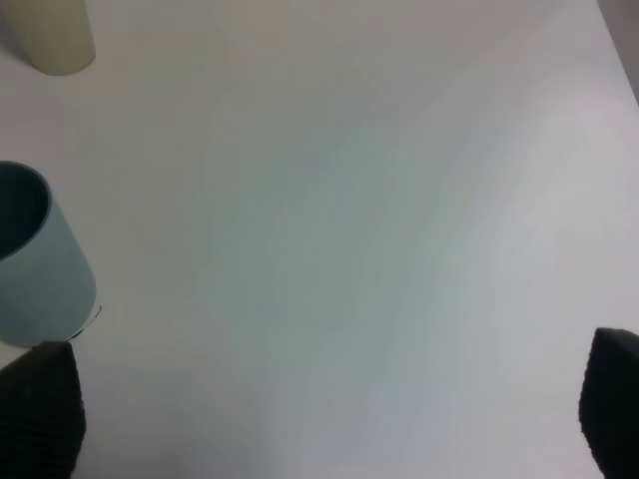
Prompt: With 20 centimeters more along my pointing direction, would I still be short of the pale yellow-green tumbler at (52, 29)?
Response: yep

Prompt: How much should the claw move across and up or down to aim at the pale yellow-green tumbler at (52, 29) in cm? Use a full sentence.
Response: Along its own axes, the gripper should go toward the pale yellow-green tumbler at (52, 29) by 16.8 centimeters left and 4.6 centimeters up.

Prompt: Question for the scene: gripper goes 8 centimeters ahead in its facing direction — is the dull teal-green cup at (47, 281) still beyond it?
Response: yep

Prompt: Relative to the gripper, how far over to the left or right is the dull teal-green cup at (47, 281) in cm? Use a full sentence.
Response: With respect to the gripper tips, the lateral displacement of the dull teal-green cup at (47, 281) is 11.6 centimeters left.

